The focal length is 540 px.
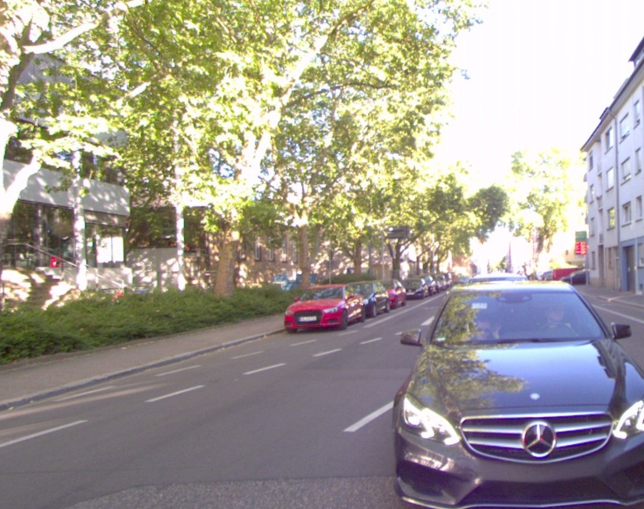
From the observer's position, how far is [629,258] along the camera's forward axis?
31342mm

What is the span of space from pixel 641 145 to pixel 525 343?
89.0 feet

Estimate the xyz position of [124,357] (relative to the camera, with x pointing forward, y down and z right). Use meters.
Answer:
(13.65, 2.32, -4.00)

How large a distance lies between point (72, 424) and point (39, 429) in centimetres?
34

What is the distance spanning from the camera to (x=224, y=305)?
1933cm

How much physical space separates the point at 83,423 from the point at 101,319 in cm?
720

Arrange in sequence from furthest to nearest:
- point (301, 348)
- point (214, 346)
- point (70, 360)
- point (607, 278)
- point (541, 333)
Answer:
point (607, 278) → point (214, 346) → point (301, 348) → point (70, 360) → point (541, 333)

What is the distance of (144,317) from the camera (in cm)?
1651

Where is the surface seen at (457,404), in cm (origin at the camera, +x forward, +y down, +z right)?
(332, 96, 88)

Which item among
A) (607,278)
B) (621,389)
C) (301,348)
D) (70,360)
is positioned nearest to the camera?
(621,389)

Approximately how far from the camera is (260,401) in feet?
26.5

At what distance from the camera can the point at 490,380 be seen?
11.5 feet

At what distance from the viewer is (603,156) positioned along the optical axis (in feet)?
121

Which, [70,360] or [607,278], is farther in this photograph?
[607,278]

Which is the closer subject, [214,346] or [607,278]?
[214,346]

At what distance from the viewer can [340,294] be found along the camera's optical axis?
18.8 metres

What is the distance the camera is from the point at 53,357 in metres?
12.8

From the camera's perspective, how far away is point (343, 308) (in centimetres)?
1705

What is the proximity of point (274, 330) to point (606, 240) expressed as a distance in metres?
29.1

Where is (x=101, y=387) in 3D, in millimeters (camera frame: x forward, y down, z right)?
(10593, 2292, -3451)

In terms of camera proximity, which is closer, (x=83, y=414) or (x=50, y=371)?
(x=83, y=414)

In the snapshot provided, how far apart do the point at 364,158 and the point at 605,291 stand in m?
18.6

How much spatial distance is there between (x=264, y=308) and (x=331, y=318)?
5917 mm
